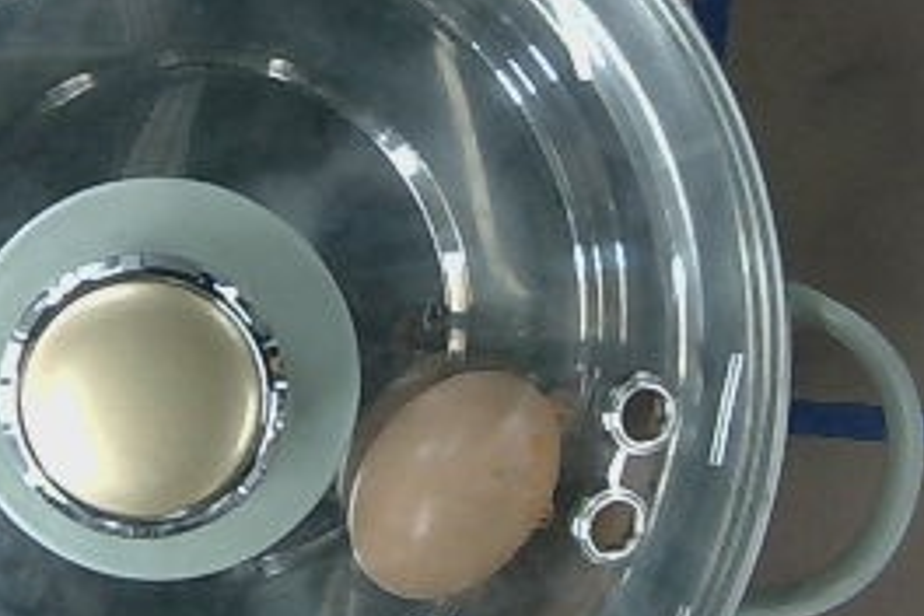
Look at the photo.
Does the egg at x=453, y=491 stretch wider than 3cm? Yes
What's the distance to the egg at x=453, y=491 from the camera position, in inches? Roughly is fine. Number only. 14
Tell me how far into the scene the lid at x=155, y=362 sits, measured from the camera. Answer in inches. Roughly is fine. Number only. 10
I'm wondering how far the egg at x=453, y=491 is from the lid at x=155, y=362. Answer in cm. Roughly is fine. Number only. 13
